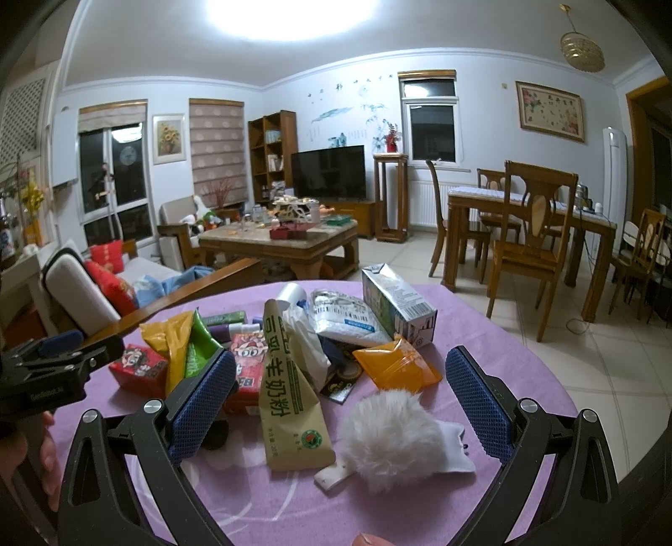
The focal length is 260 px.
If a cursor that belongs on the orange packet near (397, 368) sat on the beige milk-powder sachet near (290, 391) instead, which way would it be off, right or left?
=> left
The arm sets a ruler down so it separates the beige milk-powder sachet near (290, 391) from the orange packet near (397, 368). Which side of the ruler is the beige milk-powder sachet near (290, 391) on in the image, left or right?
=> left
